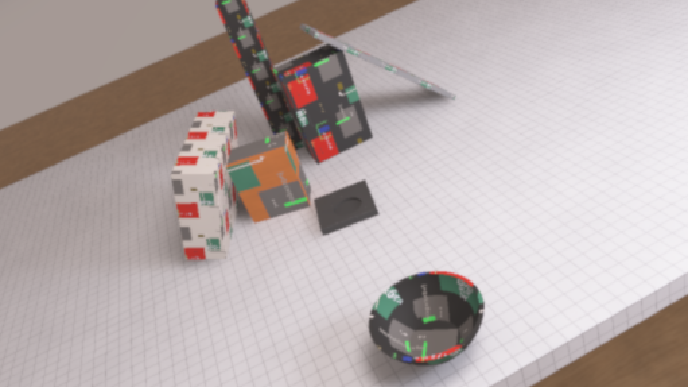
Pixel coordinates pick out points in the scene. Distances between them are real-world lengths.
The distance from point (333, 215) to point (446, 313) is 22.6 centimeters.
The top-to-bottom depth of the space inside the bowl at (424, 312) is 3.4 centimeters.
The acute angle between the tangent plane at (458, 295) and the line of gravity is 33 degrees.
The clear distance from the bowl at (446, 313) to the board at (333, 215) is 16.8 centimeters.
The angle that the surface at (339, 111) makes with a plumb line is 0 degrees.
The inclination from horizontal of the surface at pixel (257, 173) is 90 degrees.
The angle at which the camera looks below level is 31 degrees.
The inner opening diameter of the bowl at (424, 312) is 9.0 centimeters.
